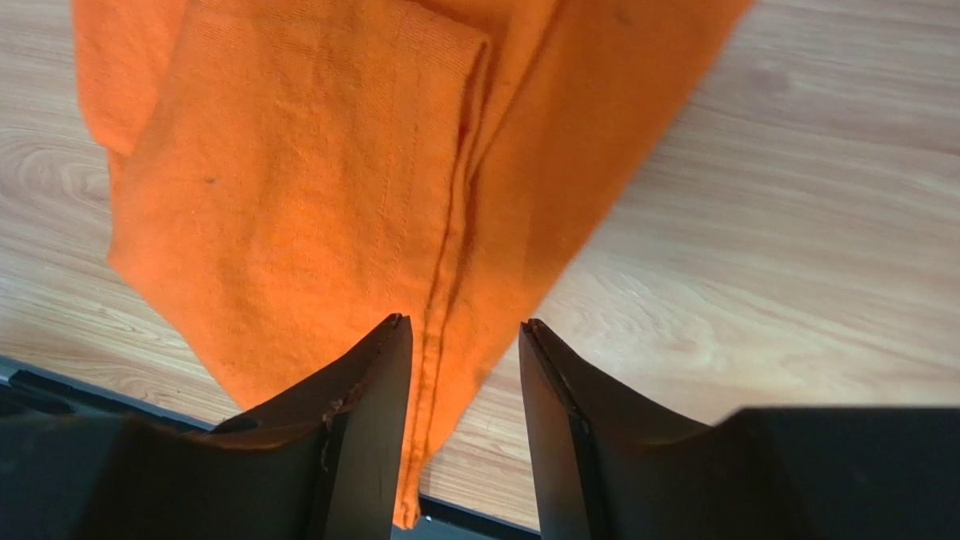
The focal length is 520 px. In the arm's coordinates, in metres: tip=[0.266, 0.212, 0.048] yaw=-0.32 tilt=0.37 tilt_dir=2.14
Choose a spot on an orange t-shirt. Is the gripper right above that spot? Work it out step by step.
Orange t-shirt: at (296, 174)
Spot straight below the gripper: (485, 272)
Offset right in the picture: about -0.055 m
Offset up in the picture: about 0.035 m
Picture right, in the arm's axes = (cos(yaw), sin(yaw)) = (cos(-0.32), sin(-0.32)) = (0.949, -0.315)
Picture up, in the arm's axes = (-sin(yaw), cos(yaw)) = (0.315, 0.949)
Move = offset right * picture right + offset up * picture up = -0.055 * (0.949, -0.315) + 0.035 * (0.315, 0.949) = (-0.041, 0.051) m
New position = tip + move = (0.266, 0.212) + (-0.041, 0.051) = (0.225, 0.263) m
Distance to move = sqrt((-0.041)^2 + 0.051^2) = 0.065 m
Lined up (within 0.02 m)? 0.065 >= 0.02, so no
